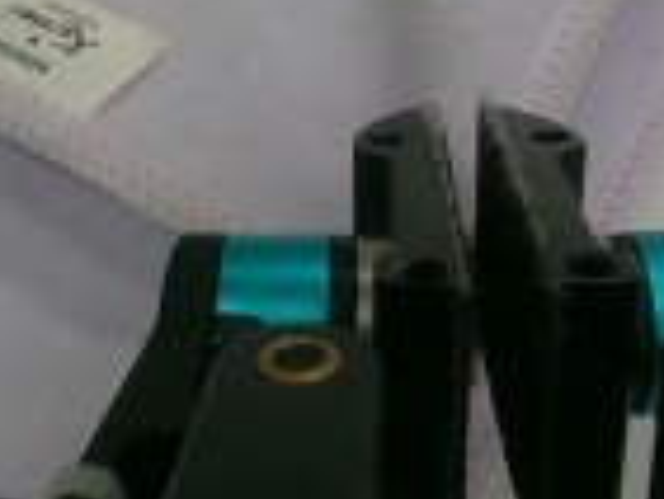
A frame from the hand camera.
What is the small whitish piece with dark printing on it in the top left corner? It looks like a label or tag with writing on it.
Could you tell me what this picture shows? A robot gripper's two dark jaws, with shiny teal parts beside them, are seen close up over pale fabric with stitched edges.
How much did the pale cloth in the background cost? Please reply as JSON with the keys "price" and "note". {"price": null, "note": "The photo doesn't show what the cloth cost, so I can't tell."}
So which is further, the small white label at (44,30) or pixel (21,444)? the small white label at (44,30)
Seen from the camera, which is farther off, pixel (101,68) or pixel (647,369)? pixel (101,68)
